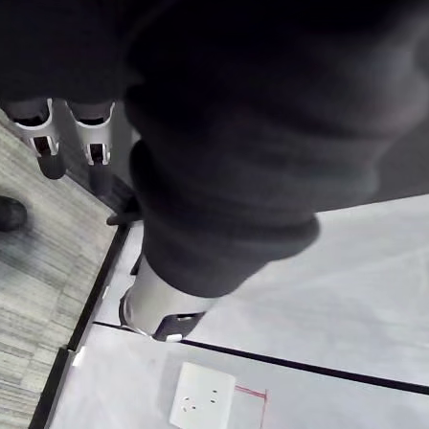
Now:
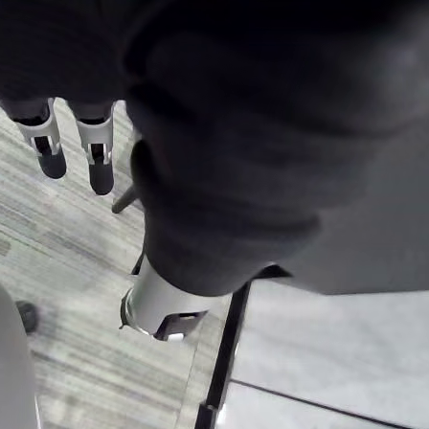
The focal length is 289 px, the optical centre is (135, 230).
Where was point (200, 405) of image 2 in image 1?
[60, 348]
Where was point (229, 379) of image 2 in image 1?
[92, 321]
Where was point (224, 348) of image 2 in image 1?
[94, 291]
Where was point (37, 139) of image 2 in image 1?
on the gripper
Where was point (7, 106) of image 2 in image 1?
on the gripper
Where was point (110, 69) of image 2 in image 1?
on the gripper
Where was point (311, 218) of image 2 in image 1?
on the gripper
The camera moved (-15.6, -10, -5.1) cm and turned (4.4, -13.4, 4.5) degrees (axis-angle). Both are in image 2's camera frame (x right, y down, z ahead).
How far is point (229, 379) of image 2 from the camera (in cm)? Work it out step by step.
In image 1: (92, 321)
Lens distortion: small
Without the rotation = (92, 321) rotated by (-4.4, 13.4, -4.5) degrees = (168, 346)
Shift in x = 168 - 229 = -61 px
Pixels from centre = 168 - 135 = 33 px
Depth = (focal length * move right - pixels from centre * move ahead) / shift = (289 * (-15.6) - 33 * (-5.1)) / (-61) = (-4508.4 - (-168.3)) / (-61) = -4340.1 / (-61) = 71.1 cm
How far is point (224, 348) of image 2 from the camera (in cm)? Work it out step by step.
In image 1: (94, 291)
Lens distortion: small
Without the rotation = (94, 291) rotated by (-4.4, 13.4, -4.5) degrees = (168, 315)
Shift in x = 168 - 224 = -56 px
Pixels from centre = 168 - 135 = 33 px
Depth = (focal length * move right - pixels from centre * move ahead) / shift = (289 * (-15.6) - 33 * (-5.1)) / (-56) = (-4508.4 - (-168.3)) / (-56) = -4340.1 / (-56) = 77.5 cm
